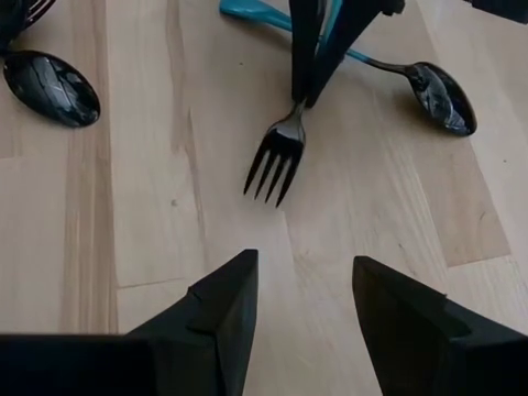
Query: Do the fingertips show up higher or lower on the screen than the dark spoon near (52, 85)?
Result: lower
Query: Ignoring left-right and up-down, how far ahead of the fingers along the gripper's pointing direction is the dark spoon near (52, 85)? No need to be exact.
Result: approx. 11cm
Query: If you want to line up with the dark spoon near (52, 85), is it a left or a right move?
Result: left
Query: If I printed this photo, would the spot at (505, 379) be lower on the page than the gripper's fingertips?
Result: yes
